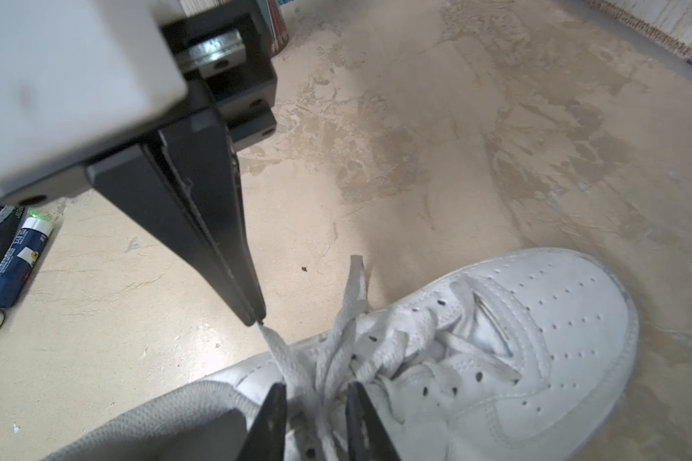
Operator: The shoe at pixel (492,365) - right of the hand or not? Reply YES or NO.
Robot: YES
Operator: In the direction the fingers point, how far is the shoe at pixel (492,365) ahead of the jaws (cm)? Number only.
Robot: 2.7
